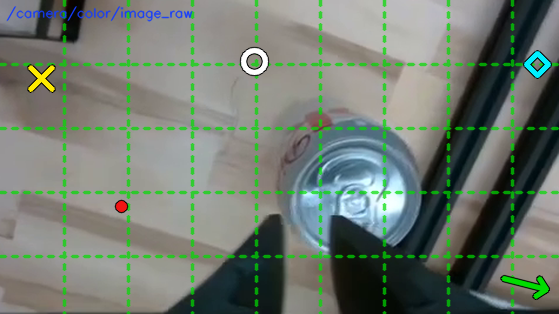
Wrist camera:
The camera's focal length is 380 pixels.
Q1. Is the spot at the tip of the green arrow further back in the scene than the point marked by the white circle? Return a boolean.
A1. True

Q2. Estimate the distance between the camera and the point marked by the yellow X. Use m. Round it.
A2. About 0.26 m.

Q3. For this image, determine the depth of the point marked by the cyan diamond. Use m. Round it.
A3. About 0.27 m.

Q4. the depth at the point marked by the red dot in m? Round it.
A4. About 0.29 m.

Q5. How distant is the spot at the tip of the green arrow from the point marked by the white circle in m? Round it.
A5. About 0.30 m.

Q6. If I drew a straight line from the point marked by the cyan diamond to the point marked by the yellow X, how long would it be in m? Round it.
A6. About 0.34 m.

